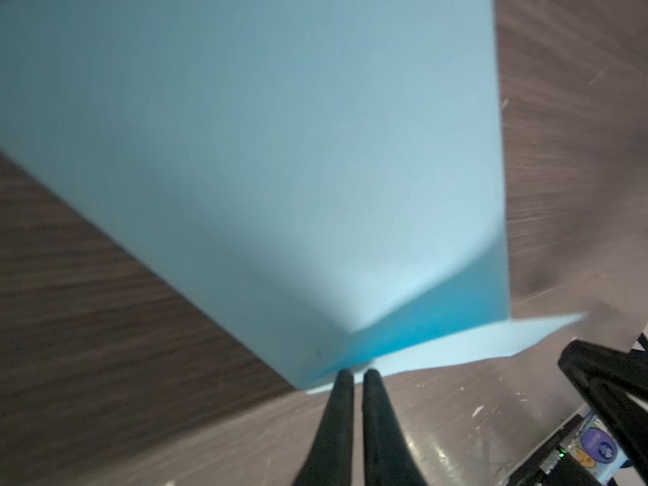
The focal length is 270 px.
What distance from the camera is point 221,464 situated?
9.6 centimetres

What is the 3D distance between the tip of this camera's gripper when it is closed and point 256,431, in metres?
0.035

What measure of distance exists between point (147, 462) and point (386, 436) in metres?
0.067

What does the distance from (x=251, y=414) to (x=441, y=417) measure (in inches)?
5.10

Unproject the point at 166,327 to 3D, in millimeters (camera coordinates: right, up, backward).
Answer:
(-36, -18, -69)

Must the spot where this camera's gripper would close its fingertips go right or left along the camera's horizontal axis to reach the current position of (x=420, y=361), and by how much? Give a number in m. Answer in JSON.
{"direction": "right", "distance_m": 0.036}

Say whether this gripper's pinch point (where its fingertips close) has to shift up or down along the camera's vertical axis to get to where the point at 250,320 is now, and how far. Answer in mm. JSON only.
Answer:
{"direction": "up", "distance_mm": 28}

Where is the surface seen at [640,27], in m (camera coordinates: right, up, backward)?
(0.136, 0.087, -0.097)

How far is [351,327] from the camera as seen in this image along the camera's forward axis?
97mm

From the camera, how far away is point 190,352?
74 mm

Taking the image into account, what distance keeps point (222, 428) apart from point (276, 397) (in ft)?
0.056

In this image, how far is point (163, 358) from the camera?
7.2 cm

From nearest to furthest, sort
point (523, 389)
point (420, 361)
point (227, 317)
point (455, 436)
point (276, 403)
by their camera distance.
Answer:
point (227, 317)
point (276, 403)
point (420, 361)
point (455, 436)
point (523, 389)

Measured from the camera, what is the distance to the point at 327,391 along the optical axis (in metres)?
0.105

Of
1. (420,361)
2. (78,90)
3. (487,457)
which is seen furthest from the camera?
(487,457)

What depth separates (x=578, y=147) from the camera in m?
0.112

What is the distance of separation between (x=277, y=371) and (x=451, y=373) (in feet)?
0.352

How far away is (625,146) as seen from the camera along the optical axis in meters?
0.132

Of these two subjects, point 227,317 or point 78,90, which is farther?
point 227,317

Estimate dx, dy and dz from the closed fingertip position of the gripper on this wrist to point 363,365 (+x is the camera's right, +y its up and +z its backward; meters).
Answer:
(0.006, 0.002, -0.014)

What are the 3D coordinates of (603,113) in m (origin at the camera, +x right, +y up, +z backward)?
(0.131, 0.057, -0.110)

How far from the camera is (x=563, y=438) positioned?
1.194 feet

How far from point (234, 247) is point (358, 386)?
0.079 metres

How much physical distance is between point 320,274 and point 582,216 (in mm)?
165

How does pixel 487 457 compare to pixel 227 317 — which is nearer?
pixel 227 317

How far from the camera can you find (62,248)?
55 mm

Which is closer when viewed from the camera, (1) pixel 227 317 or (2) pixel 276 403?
(1) pixel 227 317
